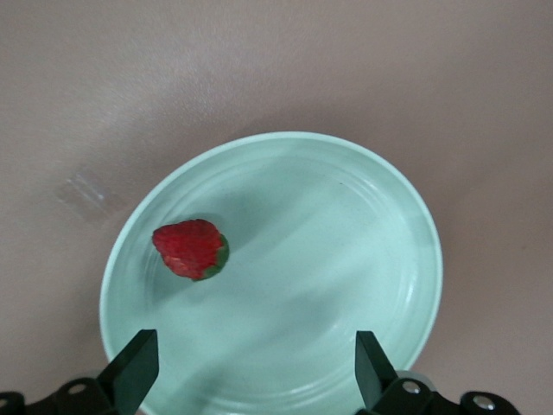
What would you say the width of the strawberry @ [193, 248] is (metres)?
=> 0.032m
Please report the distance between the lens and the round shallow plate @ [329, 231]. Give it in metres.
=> 0.212m
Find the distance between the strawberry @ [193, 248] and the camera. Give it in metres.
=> 0.172m
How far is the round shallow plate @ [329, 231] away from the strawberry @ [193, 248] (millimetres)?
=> 86mm
